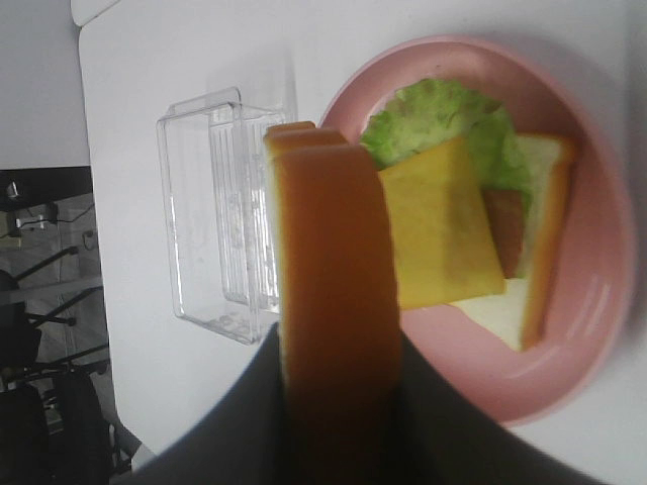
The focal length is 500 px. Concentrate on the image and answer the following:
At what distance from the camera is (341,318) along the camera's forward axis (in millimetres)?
81

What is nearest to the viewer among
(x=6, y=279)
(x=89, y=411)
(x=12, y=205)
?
(x=12, y=205)

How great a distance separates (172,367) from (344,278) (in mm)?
587

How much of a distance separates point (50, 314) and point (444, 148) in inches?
136.33

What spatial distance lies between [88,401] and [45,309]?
1573 mm

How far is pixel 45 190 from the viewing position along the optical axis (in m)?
1.456

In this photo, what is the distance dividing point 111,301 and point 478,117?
0.654 meters

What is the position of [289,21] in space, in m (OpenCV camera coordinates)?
(-0.026, -0.155, 0.389)

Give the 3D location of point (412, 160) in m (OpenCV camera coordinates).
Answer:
(0.049, -0.035, 0.278)

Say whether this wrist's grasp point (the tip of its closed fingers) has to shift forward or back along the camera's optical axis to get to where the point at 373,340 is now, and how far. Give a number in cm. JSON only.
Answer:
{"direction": "back", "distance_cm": 3.8}

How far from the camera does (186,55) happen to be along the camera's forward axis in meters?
0.509

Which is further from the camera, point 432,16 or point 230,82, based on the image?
point 230,82

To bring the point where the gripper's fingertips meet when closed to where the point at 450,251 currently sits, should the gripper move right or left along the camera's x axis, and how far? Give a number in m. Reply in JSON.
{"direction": "right", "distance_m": 0.065}

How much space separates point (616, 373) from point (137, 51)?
1.851ft

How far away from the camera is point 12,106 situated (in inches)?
26.75

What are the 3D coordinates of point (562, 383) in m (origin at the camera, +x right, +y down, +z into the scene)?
(0.110, 0.073, 0.235)

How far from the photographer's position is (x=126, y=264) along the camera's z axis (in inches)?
27.08

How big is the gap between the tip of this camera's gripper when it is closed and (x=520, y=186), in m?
0.155

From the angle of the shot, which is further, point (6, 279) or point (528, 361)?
point (6, 279)

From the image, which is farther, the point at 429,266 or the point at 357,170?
the point at 429,266

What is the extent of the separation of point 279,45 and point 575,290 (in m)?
0.280

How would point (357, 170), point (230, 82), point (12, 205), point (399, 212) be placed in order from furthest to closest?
point (12, 205) → point (230, 82) → point (399, 212) → point (357, 170)

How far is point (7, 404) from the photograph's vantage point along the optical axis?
2126mm

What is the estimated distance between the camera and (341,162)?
0.289 ft

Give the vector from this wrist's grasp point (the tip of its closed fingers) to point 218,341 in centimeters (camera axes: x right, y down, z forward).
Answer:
(-10.8, 8.9, 40.1)

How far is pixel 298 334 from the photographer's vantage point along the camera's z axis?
0.264 ft

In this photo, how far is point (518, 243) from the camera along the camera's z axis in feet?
0.777
